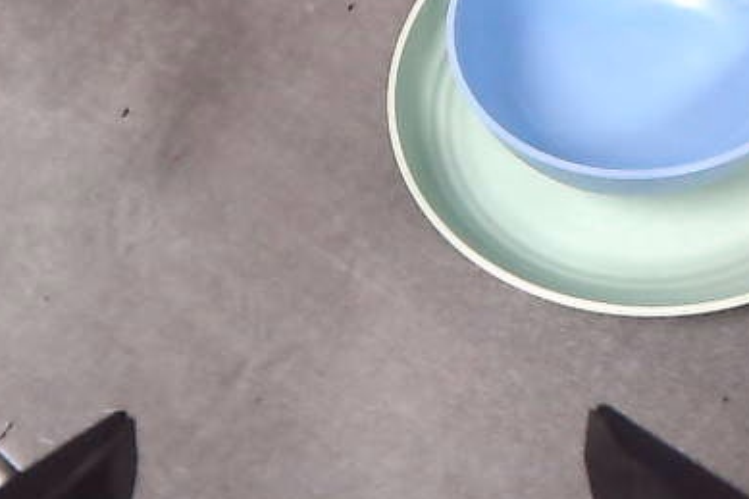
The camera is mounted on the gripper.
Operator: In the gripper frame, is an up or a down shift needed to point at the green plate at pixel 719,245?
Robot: down
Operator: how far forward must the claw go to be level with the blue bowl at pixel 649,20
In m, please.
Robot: 0.274 metres
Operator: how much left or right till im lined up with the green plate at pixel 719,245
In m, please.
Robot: 0.132 metres right
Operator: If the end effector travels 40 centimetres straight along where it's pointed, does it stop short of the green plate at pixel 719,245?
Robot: no
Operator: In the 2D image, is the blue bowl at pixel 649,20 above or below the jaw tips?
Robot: above
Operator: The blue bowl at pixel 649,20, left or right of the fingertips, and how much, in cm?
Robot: 12.3 centimetres right
